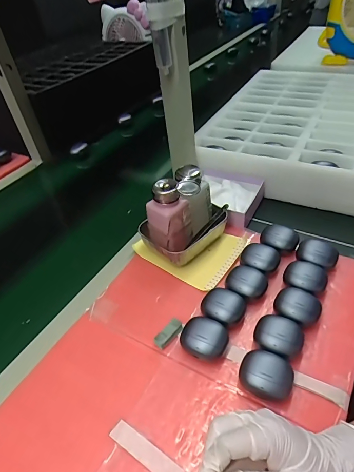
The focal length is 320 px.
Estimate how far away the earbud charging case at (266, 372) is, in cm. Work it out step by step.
Endpoints: (238, 375), (294, 375)
Real span ≈ 6.3 cm
Apparent span = 294 - 238 = 56 px
Depth = focal length · real span / apparent span = 320 · 6.3 / 56 = 36.0 cm
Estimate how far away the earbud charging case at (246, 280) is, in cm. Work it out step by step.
Endpoints: (229, 272), (265, 292)
Real span ≈ 5.9 cm
Apparent span = √((265 - 229)² + (292 - 272)²) = 41 px
Depth = focal length · real span / apparent span = 320 · 5.9 / 41 = 46.0 cm
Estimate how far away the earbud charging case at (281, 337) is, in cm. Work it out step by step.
Endpoints: (255, 326), (303, 345)
Real span ≈ 6.3 cm
Apparent span = √((303 - 255)² + (345 - 326)²) = 52 px
Depth = focal length · real span / apparent span = 320 · 6.3 / 52 = 38.8 cm
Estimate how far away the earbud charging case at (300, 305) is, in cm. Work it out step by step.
Endpoints: (276, 295), (320, 316)
Real span ≈ 6.3 cm
Apparent span = √((320 - 276)² + (316 - 295)²) = 49 px
Depth = focal length · real span / apparent span = 320 · 6.3 / 49 = 41.1 cm
